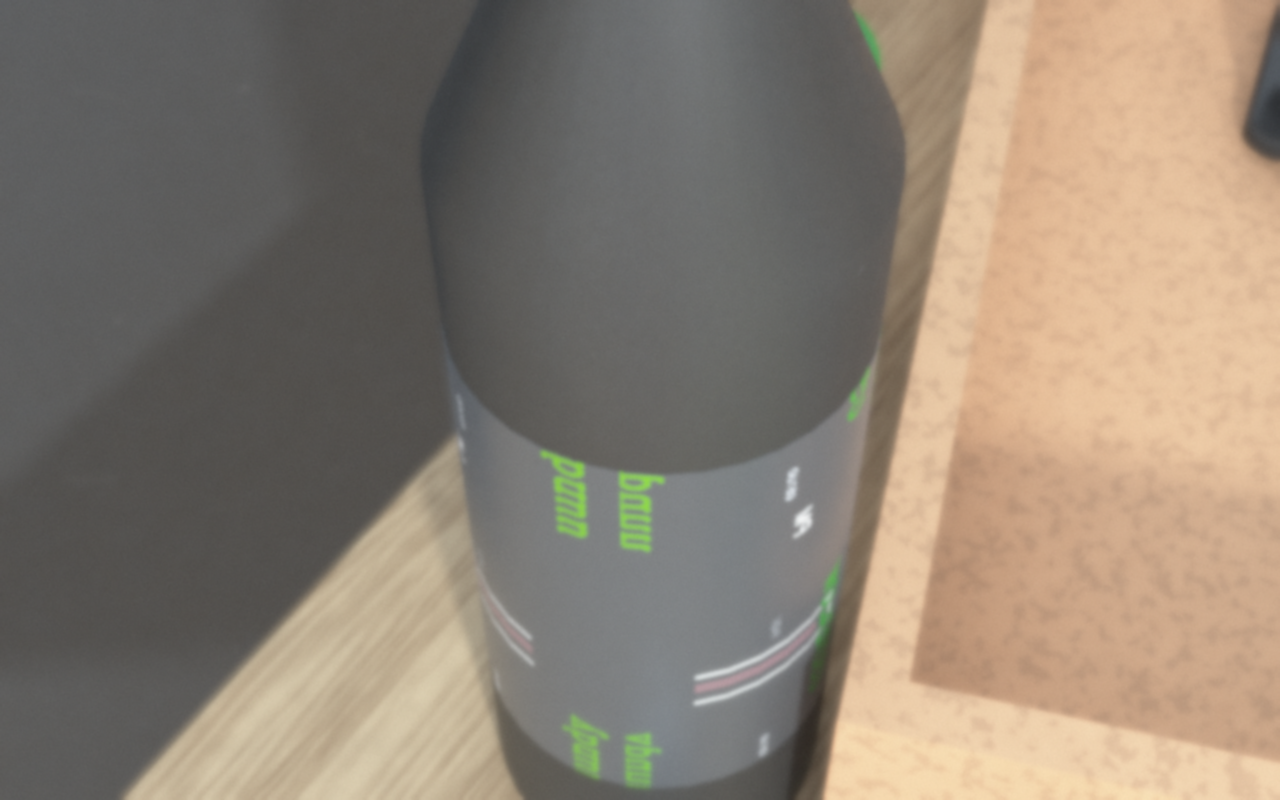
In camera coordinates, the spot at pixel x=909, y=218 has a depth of 52.3 cm.
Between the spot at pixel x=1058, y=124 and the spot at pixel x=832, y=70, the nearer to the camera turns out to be the spot at pixel x=832, y=70.
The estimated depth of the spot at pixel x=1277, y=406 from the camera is 47.2 cm.
